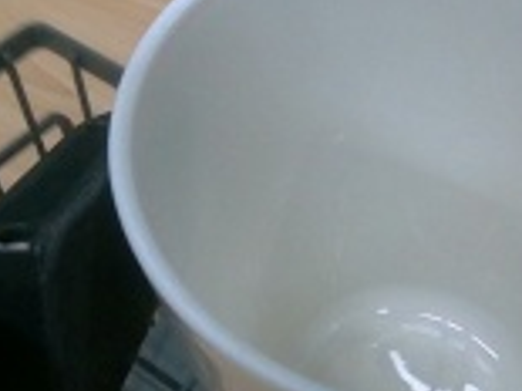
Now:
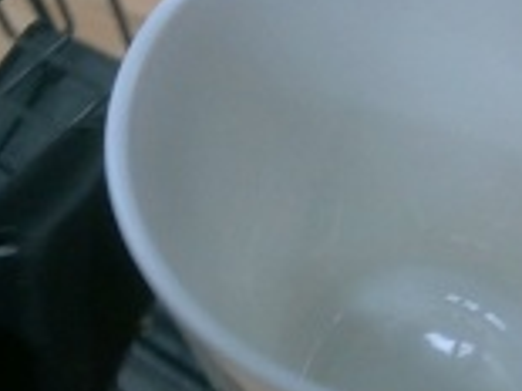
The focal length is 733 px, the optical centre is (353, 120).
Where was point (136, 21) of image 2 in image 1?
hidden
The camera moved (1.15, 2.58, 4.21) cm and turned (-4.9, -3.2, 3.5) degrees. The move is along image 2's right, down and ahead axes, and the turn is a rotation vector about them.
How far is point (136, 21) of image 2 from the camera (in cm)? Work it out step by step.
Same point in image 1: hidden, so can't triangulate
Estimated depth ≈ 29.9 cm
